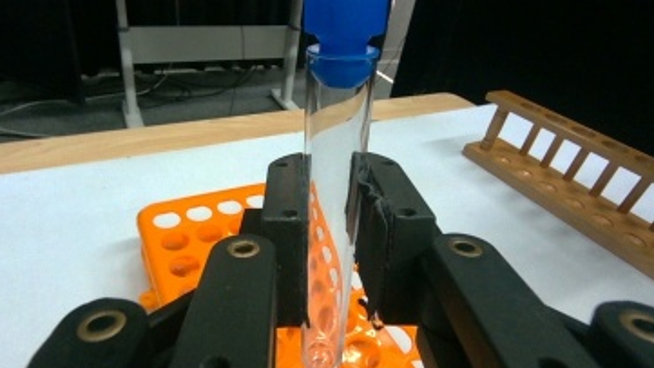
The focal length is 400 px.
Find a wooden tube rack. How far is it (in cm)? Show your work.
Location: (636, 238)
Edges: (563, 218), (615, 139)
Apparent span = sqrt((615 - 563)^2 + (218 - 139)^2) = 95 px
True span: about 9.0 cm
Depth = focal length * true span / apparent span = 400 * 9.0 / 95 = 37.9 cm
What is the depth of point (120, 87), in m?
1.998
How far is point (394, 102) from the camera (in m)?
0.677
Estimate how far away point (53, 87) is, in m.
1.559
